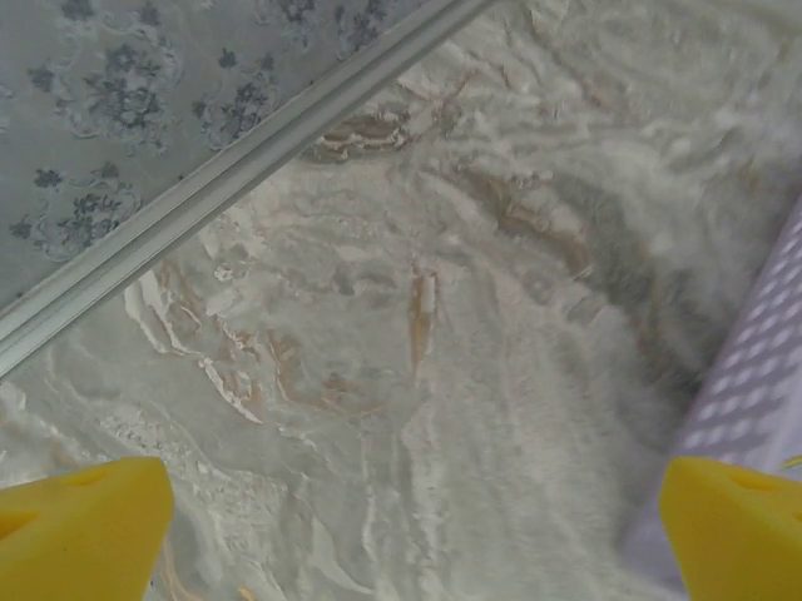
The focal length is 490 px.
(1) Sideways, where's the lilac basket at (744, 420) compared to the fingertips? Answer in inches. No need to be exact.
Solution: right: 5
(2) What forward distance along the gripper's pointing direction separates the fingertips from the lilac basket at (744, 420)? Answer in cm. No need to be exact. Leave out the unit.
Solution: 7
